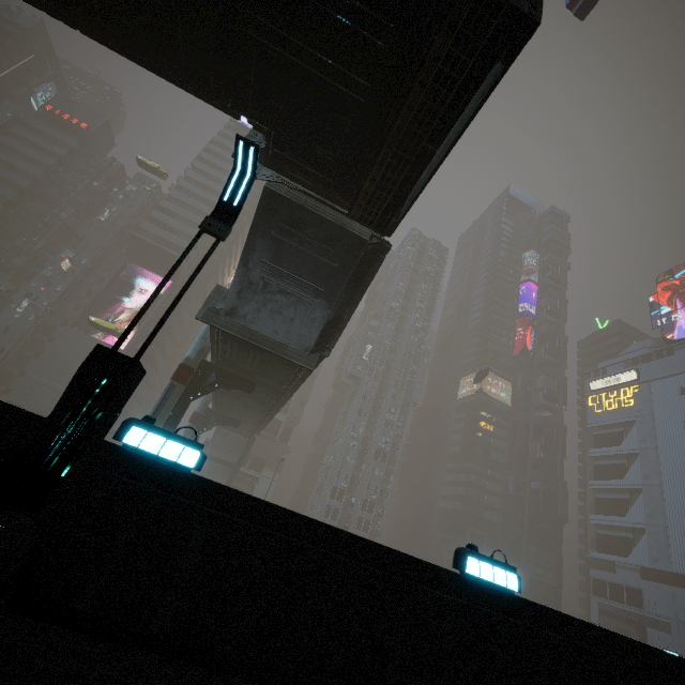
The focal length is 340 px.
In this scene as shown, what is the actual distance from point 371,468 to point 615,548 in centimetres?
4134

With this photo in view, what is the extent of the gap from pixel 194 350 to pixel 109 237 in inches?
2231

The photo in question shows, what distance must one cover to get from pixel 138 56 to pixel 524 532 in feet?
271

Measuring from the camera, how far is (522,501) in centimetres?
6869

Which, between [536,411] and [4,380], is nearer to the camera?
[4,380]

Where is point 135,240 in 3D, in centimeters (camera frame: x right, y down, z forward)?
(-3534, -1744, 5844)

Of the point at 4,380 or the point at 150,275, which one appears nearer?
the point at 4,380

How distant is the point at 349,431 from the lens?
64062mm

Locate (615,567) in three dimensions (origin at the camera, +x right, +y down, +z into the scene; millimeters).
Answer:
(43390, 35748, 54344)

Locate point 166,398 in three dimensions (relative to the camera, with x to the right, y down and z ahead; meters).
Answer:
(-9.26, 2.96, 18.02)

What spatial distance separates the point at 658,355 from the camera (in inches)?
2515

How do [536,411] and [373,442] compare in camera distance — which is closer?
[373,442]

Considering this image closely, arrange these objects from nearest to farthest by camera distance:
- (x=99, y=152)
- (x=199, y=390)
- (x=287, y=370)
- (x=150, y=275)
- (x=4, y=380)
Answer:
(x=287, y=370), (x=199, y=390), (x=4, y=380), (x=99, y=152), (x=150, y=275)

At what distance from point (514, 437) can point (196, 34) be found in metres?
84.0

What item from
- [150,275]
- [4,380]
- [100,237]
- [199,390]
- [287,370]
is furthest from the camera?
[150,275]

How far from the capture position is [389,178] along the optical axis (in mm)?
9438

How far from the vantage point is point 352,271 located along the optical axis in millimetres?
13320

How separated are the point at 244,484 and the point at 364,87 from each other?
206 feet

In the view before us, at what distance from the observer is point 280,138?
399 inches

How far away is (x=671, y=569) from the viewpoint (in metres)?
48.2

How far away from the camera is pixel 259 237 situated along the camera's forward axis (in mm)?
13125

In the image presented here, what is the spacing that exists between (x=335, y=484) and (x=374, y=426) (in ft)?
44.6

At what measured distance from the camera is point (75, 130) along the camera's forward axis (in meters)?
63.5
